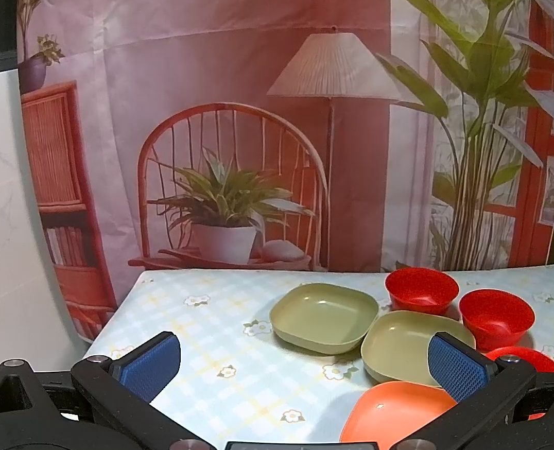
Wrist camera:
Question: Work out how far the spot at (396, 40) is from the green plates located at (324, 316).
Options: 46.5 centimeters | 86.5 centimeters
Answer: 46.5 centimeters

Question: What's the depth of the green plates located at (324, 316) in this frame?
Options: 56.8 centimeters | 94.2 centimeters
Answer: 56.8 centimeters

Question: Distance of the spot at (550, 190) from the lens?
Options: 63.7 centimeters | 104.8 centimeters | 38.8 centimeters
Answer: 63.7 centimeters

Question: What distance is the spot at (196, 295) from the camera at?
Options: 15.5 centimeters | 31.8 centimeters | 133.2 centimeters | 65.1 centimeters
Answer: 65.1 centimeters

